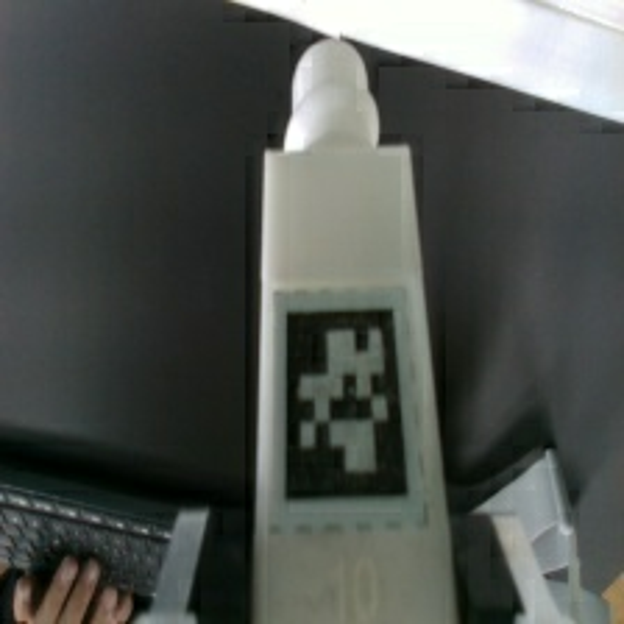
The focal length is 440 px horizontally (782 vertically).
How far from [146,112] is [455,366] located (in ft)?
0.699

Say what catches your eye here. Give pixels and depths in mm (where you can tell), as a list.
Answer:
- leg [349,335]
- keyboard [79,530]: 410 mm

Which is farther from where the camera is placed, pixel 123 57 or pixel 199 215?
pixel 199 215

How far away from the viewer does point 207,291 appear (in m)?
0.284

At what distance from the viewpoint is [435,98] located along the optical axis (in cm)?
21.3

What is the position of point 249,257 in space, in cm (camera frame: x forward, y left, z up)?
(26.9, 4.1, 1.7)

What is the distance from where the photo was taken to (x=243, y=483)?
39.2cm

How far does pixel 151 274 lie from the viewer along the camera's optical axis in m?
0.280

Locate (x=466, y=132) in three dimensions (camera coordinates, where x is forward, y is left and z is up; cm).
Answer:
(22.0, -7.5, 4.9)

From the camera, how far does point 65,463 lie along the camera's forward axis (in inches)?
15.66

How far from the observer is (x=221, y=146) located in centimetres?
23.4

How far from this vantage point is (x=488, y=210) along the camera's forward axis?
0.792ft

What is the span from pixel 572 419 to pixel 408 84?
21.0 centimetres

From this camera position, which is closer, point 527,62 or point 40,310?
point 527,62

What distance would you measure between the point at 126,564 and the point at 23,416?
0.129 metres

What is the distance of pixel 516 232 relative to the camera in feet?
0.811

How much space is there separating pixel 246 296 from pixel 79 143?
0.344ft

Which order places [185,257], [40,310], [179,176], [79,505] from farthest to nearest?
[79,505] > [40,310] > [185,257] > [179,176]
